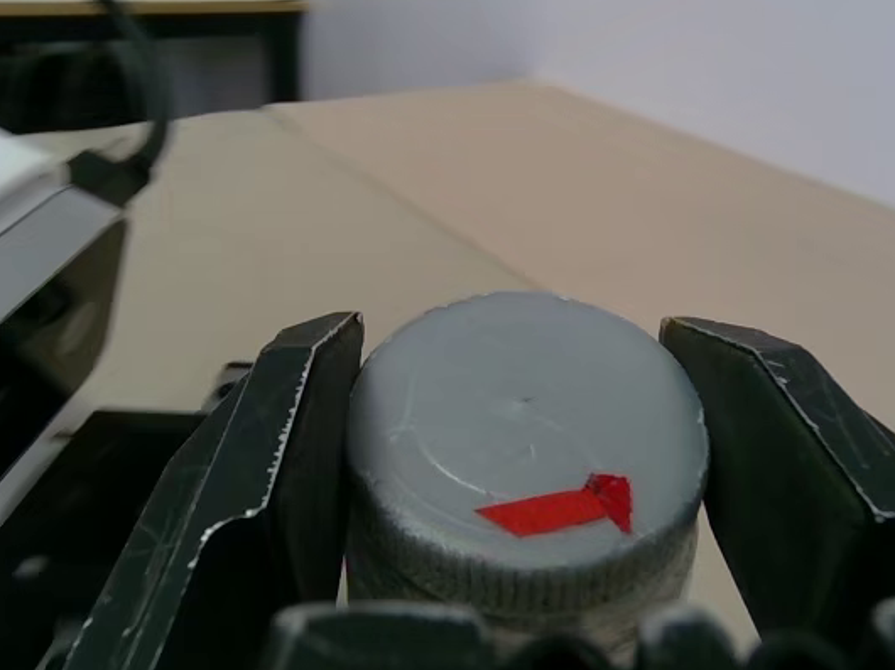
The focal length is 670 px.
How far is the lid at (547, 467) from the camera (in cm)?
7.8
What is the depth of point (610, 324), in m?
0.095
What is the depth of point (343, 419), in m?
0.084
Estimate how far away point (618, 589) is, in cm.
6.9
